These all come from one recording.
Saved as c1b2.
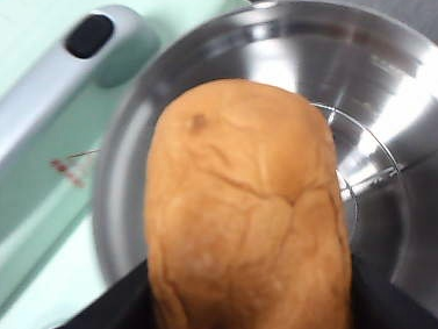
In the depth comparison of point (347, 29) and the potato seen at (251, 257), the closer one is the potato seen at (251, 257).
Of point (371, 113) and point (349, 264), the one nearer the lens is point (349, 264).
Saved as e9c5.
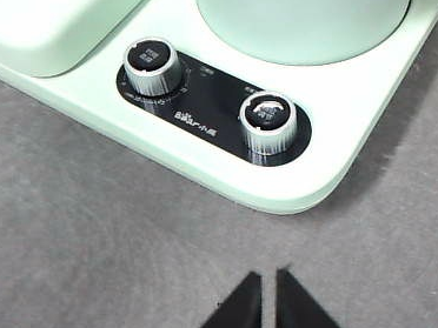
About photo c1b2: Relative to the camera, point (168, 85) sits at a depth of twenty-one centimetres.
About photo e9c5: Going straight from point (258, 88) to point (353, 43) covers seven centimetres.
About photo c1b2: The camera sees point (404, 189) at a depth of twenty-three centimetres.
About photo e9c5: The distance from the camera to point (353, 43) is thirty-three centimetres.
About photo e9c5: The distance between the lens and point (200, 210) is thirty-six centimetres.
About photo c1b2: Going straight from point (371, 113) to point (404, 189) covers four centimetres.
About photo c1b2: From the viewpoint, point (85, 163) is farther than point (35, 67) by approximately three centimetres.
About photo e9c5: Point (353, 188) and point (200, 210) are ten centimetres apart.
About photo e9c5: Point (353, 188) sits thirty-five centimetres from the camera.
